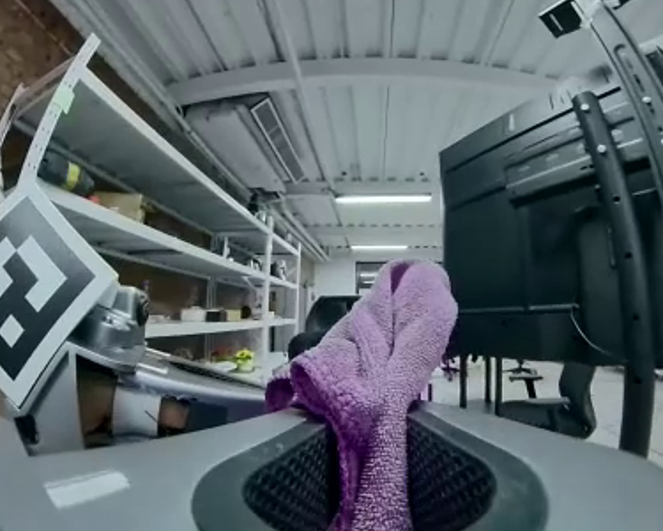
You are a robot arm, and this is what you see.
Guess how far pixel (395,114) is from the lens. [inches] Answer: Roughly 87.2 in from the viewpoint.
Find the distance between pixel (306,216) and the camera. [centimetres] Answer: About 423.5 cm.
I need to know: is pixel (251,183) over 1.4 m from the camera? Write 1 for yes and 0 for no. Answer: 1
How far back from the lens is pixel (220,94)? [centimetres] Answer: 181.5 cm, roughly.
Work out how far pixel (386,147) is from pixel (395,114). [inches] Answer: I get 22.1 in.
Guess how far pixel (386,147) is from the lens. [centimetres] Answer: The depth is 276.7 cm.
